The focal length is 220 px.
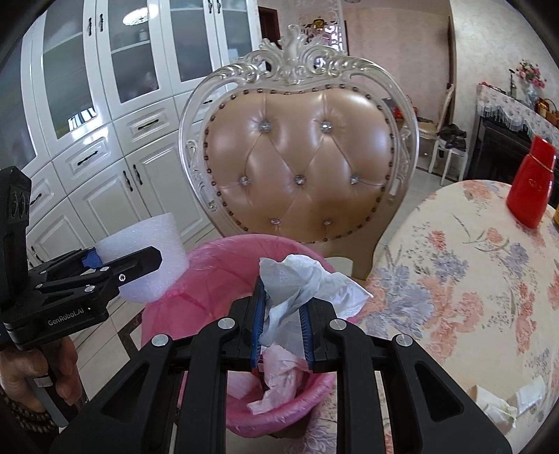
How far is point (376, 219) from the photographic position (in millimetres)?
497

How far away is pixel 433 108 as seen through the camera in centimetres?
244.6

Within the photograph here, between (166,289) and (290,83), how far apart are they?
444 millimetres

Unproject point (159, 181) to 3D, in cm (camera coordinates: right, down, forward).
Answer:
(-70.5, -28.8, 109.1)

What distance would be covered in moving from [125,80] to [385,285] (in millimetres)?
1321

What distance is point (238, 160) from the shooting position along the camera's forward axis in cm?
44.2

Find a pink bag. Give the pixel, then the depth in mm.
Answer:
(210, 276), 304 mm

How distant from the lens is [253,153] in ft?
1.401

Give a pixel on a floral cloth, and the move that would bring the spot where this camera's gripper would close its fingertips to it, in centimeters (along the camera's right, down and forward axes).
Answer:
(454,279), offset (25.5, 3.6, 10.6)

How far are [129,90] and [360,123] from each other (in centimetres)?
112.0

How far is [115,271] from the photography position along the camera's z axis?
0.348ft

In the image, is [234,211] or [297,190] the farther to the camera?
[234,211]

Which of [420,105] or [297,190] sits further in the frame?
[420,105]

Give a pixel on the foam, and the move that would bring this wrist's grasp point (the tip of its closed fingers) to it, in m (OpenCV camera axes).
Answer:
(152, 233), offset (-0.105, -0.034, 0.024)

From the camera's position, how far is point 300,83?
1.257ft

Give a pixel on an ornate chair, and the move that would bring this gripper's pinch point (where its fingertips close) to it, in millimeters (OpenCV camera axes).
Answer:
[300,164], offset (40, -172, 296)

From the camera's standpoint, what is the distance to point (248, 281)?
346 millimetres

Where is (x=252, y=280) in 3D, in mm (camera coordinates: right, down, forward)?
(-47, 82, 345)

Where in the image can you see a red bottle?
(533, 185)

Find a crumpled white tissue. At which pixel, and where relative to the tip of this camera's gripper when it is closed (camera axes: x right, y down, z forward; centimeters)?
(300, 286), offset (0.9, -0.9, -2.5)

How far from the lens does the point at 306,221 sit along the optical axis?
50.6 cm
